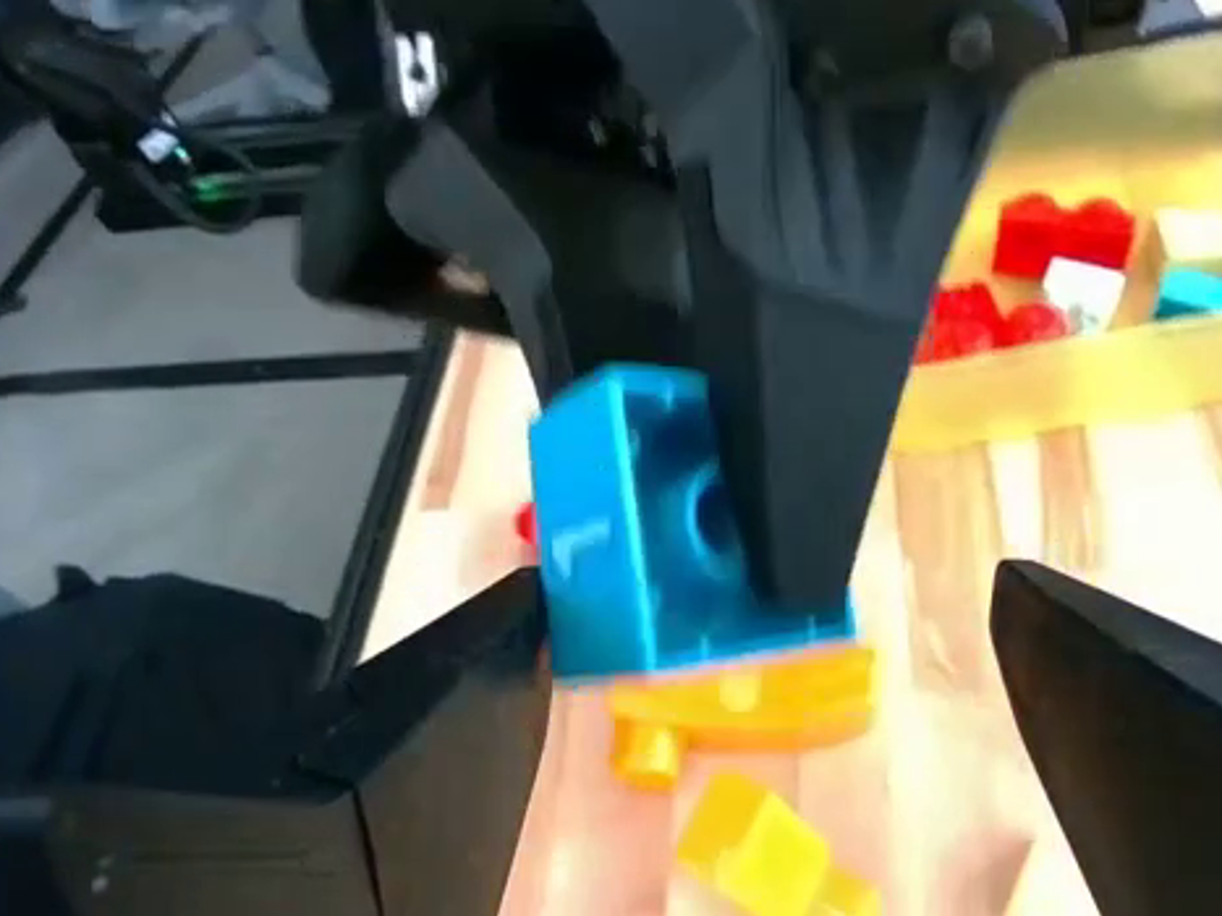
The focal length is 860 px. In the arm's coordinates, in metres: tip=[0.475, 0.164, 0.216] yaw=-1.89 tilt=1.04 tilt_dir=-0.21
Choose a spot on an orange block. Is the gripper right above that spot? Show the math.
Orange block: pixel (786, 705)
Going straight down, the gripper lands at: (799, 611)
Offset right in the picture: about -0.022 m
Offset up in the picture: about 0.064 m (measured in the arm's xy plane; from this camera angle, the point appears below the landing spot)
Picture right, in the arm's axes = (cos(yaw), sin(yaw)) = (cos(-1.89), sin(-1.89)) = (-0.314, -0.949)
Picture up, in the arm's axes = (-sin(yaw), cos(yaw)) = (0.949, -0.314)
Move = offset right * picture right + offset up * picture up = -0.022 * (-0.314, -0.949) + 0.064 * (0.949, -0.314) = (0.068, 0.001) m
Target = tip + move = (0.475, 0.164) + (0.068, 0.001) = (0.543, 0.165) m
Length of the move = sqrt(0.068^2 + 0.001^2) = 0.068 m
Lined up (within 0.02 m)? 0.068 >= 0.02, so no
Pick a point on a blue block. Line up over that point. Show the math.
Blue block: pixel (652, 605)
Going straight down, the gripper lands at: (799, 611)
Offset right in the picture: about -0.012 m
Offset up in the picture: about -0.010 m
Picture right, in the arm's axes = (cos(yaw), sin(yaw)) = (cos(-1.89), sin(-1.89)) = (-0.314, -0.949)
Picture up, in the arm's axes = (-sin(yaw), cos(yaw)) = (0.949, -0.314)
Move = offset right * picture right + offset up * picture up = -0.012 * (-0.314, -0.949) + (-0.010) * (0.949, -0.314) = (-0.006, 0.015) m
Target = tip + move = (0.475, 0.164) + (-0.006, 0.015) = (0.469, 0.179) m
Length of the move = sqrt((-0.006)^2 + 0.015^2) = 0.016 m
Lined up already (within 0.02 m)? 0.016 < 0.02, so yes
